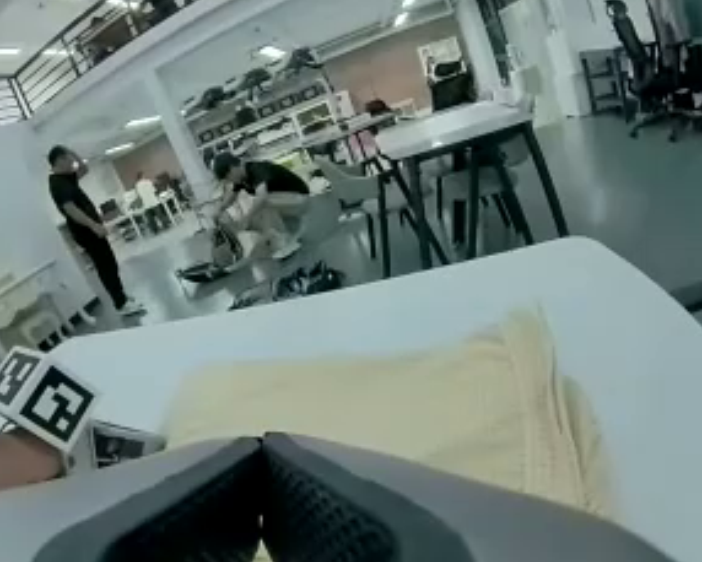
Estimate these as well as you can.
Which has the larger distance to the camera, the spot at pixel column 553, row 6 or the pants at pixel column 411, row 386?
Answer:
spot at pixel column 553, row 6
Give me the range from the camera to the spot at pixel column 204, row 411. (in meters) Just the number.
Answer:
0.44
Where along the depth axis is the spot at pixel column 1, row 65, counting from the camera (meters)? Just the number.
Answer:
5.17
